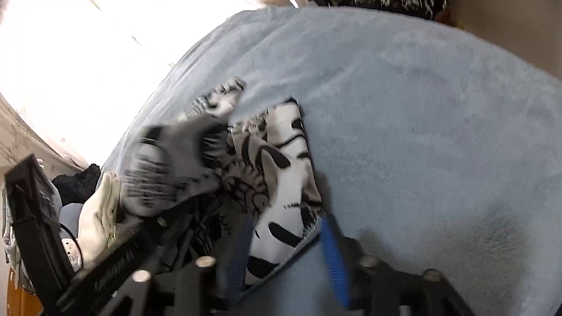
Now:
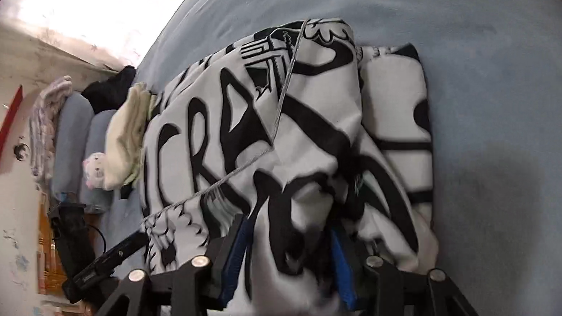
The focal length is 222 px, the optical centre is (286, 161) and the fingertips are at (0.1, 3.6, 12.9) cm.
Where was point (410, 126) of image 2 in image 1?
[292, 134]
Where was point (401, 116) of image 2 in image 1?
[285, 129]
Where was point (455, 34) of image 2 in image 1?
[319, 82]
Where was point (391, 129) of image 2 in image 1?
[281, 137]
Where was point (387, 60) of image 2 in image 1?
[278, 108]
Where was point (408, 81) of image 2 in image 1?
[289, 112]
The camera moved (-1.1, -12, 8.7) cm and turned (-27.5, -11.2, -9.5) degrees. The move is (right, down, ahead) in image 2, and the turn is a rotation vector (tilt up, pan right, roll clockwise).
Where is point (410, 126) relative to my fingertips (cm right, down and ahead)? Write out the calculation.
In image 1: (292, 134)
Lens distortion: significant, but it mostly cancels in the depth
With the camera's turn undone = (292, 134) rotated by (27.5, 11.2, 9.5) degrees = (359, 12)
Shift in y = 12 - 126 = -114 px
Pixels from centre = 12 - 161 = -149 px
Depth = (focal length * move down - pixels from centre * move ahead) / shift = (222 * (-12) - (-149) * 8.7) / (-114) = (-2664 - (-1296.3)) / (-114) = -1367.7 / (-114) = 12.0 cm
Right of the camera: about 7.7 cm
Down from the camera: about -2.1 cm
Offset = (right, down, depth) - fingertips = (7.7, -2.1, 12.0) - (0.1, 3.6, 12.9) = (7.6, -5.7, -0.9) cm
Between the fingers? no
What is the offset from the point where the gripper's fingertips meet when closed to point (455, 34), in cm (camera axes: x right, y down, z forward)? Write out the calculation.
In image 1: (319, 82)
Lens distortion: too large to triangulate
Estimated depth: about 11.6 cm
Right of the camera: about 13.6 cm
Down from the camera: about -10.2 cm
Offset = (right, down, depth) - fingertips = (13.6, -10.2, 11.6) - (0.1, 3.6, 12.9) = (13.5, -13.8, -1.3) cm
Between the fingers? no
